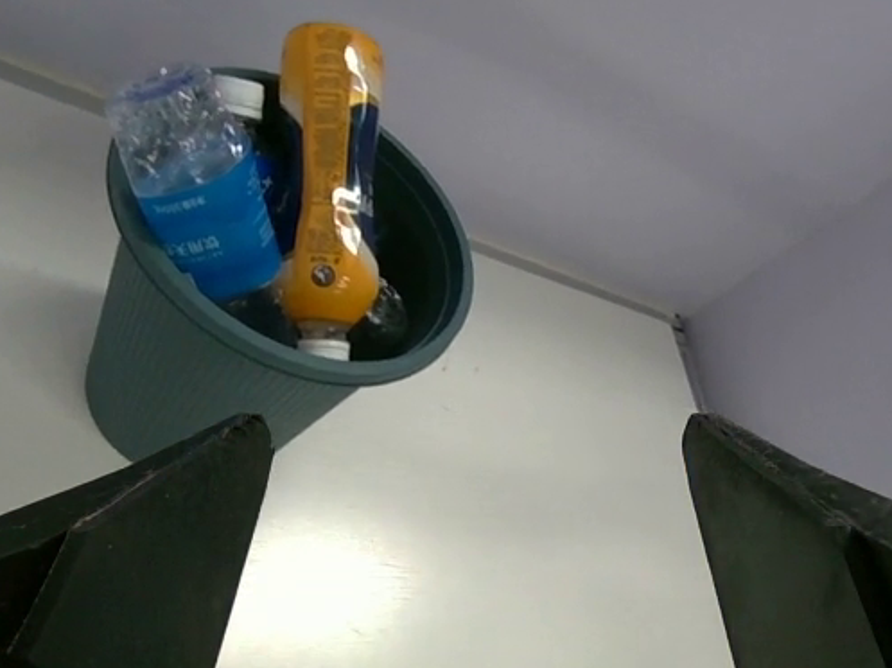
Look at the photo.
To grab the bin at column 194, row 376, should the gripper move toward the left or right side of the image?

left

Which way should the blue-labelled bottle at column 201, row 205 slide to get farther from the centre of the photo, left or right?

left

